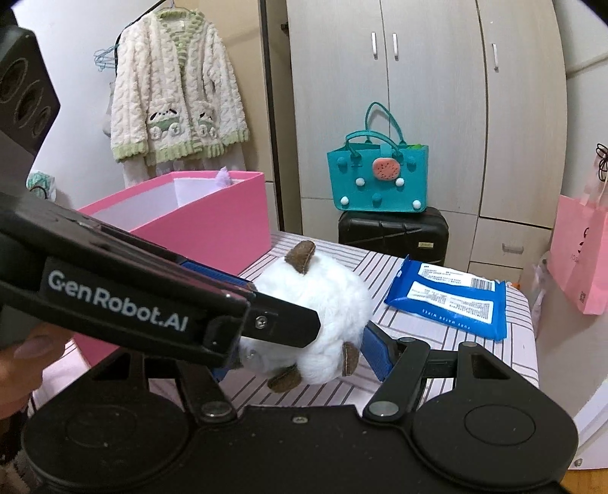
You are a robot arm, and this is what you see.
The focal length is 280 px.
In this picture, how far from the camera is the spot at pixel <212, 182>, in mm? Approx. 394mm.
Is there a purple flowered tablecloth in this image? No.
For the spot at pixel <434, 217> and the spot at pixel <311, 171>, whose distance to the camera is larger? The spot at pixel <311, 171>.
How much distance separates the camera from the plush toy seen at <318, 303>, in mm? Approx. 126mm.
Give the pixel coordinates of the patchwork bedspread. No patchwork bedspread in this image.
